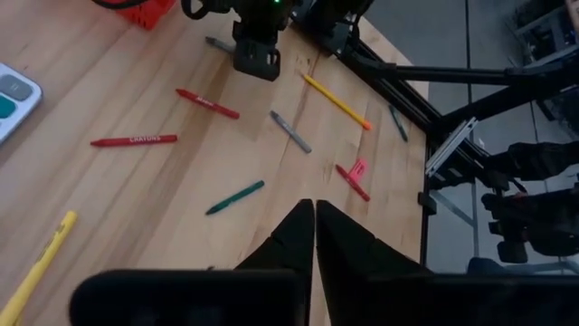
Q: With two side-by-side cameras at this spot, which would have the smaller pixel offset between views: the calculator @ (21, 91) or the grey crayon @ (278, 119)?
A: the grey crayon
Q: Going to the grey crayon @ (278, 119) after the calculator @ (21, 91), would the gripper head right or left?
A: right
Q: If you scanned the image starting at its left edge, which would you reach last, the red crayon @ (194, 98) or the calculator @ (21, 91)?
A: the red crayon
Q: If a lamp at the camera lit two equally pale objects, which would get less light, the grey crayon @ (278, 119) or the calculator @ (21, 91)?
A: the grey crayon
